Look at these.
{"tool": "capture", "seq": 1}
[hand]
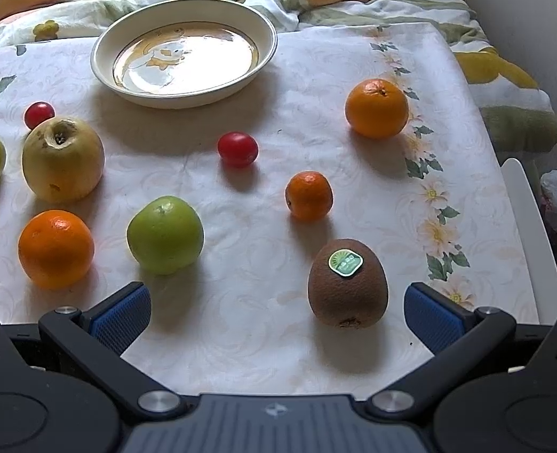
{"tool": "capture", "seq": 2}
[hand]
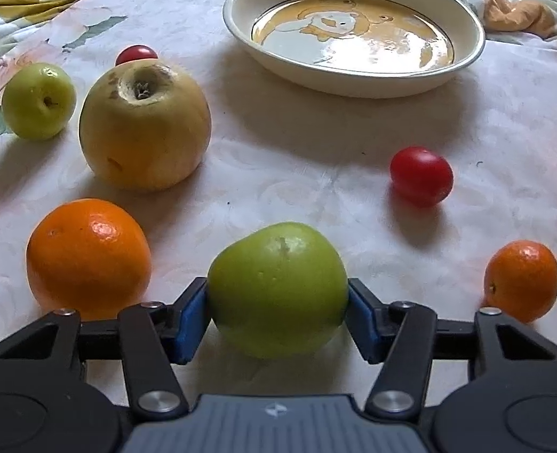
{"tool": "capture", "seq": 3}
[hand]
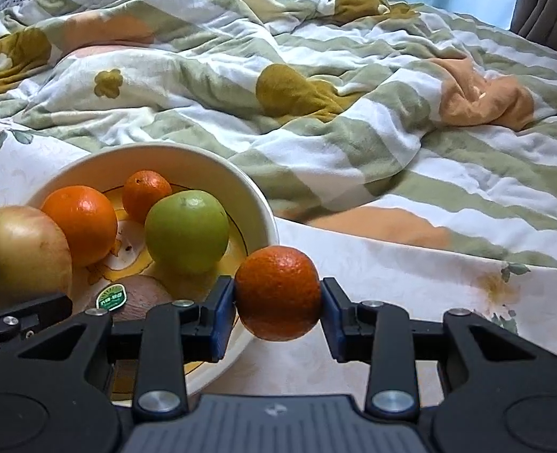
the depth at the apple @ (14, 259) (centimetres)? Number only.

16.3

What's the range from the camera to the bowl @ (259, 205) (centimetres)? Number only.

23.8

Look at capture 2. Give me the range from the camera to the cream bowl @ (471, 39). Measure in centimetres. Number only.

23.9

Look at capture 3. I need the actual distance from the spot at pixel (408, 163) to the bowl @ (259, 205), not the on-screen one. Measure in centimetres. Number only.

38.2

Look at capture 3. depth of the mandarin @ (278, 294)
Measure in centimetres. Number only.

11.9

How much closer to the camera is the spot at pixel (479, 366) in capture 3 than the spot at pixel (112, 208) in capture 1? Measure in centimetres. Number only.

22.7

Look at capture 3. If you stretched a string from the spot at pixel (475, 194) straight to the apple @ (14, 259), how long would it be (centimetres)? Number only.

55.4

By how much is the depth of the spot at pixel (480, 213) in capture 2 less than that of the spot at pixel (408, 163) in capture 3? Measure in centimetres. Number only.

36.5

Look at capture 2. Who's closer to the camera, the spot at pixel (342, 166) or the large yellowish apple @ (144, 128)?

large yellowish apple @ (144, 128)

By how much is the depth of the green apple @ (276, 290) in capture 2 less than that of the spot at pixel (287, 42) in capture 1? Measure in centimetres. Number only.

31.1

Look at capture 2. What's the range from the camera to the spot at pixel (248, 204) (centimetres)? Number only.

19.7

